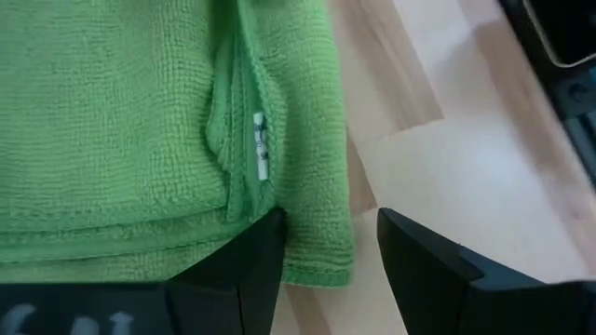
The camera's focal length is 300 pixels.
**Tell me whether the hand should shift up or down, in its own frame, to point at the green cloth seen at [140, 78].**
up

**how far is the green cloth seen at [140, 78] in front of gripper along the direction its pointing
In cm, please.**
1.5

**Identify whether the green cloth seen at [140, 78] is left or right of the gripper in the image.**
left

